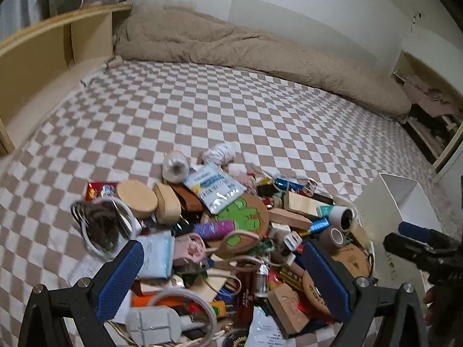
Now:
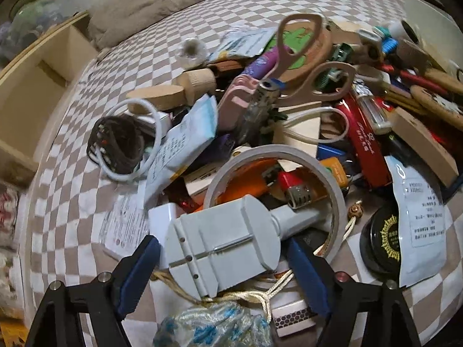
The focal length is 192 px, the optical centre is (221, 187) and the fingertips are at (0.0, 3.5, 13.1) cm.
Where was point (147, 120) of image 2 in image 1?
[125, 222]
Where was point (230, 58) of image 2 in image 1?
[198, 198]
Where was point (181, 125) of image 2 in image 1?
[148, 245]
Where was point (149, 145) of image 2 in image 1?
[120, 236]
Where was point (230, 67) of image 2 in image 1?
[194, 208]
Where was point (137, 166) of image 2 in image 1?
[109, 246]
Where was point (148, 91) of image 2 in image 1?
[134, 198]
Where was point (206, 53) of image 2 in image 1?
[186, 173]
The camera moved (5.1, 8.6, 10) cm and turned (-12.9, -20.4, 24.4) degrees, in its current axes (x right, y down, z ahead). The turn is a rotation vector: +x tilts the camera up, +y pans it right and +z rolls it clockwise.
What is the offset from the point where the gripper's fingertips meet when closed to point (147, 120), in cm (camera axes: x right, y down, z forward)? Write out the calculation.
Match in image 1: (125, 222)
Lens distortion: too large to triangulate
Estimated depth ≈ 16.3 cm
Right of the camera ≈ -7.0 cm
Down from the camera ≈ -6.3 cm
From the fingertips = (right, down, depth) − fingertips = (-7.0, -6.3, 16.3) − (0.0, 3.5, 13.1) = (-7.0, -9.8, 3.2) cm
Between the fingers? no
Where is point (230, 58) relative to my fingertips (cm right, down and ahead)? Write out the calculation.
Match in image 1: (198, 198)
Lens distortion: too large to triangulate
Estimated depth ≈ 17.7 cm
Right of the camera ≈ 1.0 cm
Down from the camera ≈ -14.2 cm
From the fingertips = (right, down, depth) − fingertips = (1.0, -14.2, 17.7) − (0.0, 3.5, 13.1) = (1.0, -17.7, 4.6) cm
Between the fingers? no
